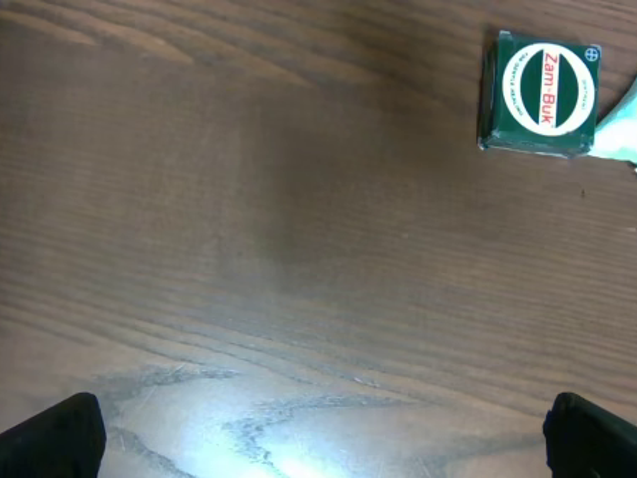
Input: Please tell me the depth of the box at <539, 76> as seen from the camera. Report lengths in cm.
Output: 26.3 cm.
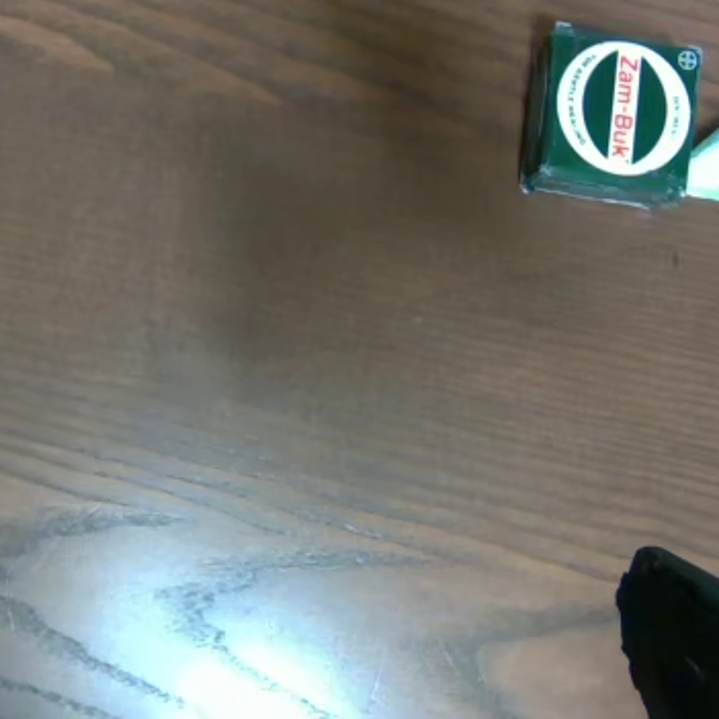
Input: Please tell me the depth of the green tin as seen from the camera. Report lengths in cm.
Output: 26.5 cm.
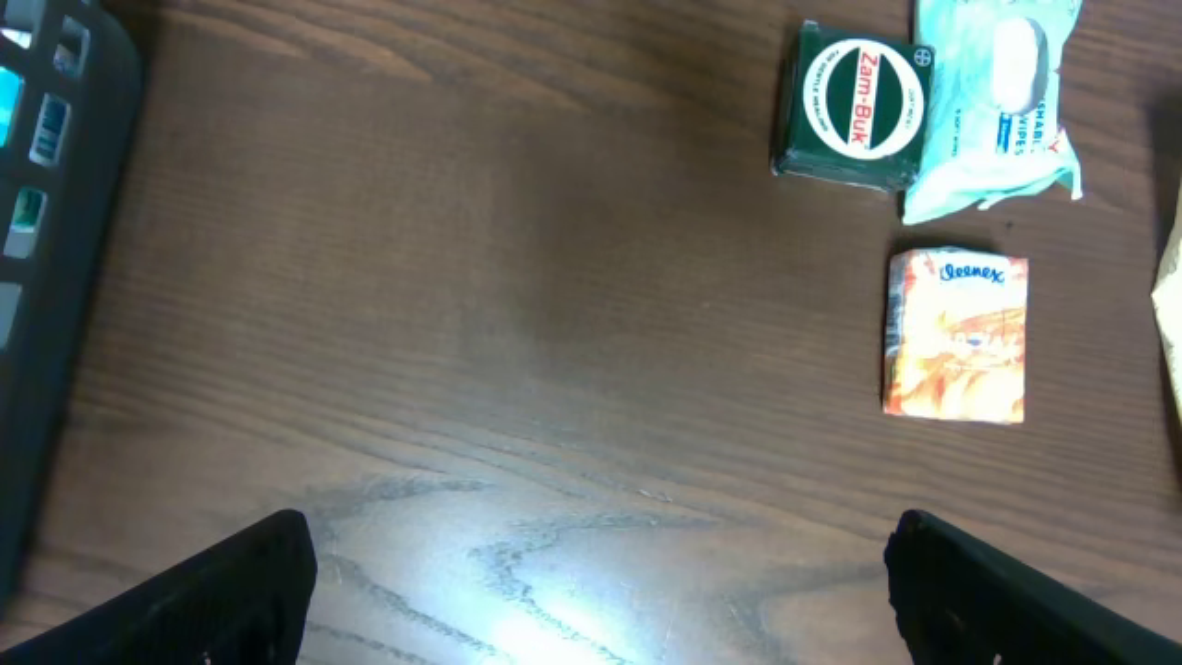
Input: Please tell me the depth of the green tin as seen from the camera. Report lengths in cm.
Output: 26.4 cm.
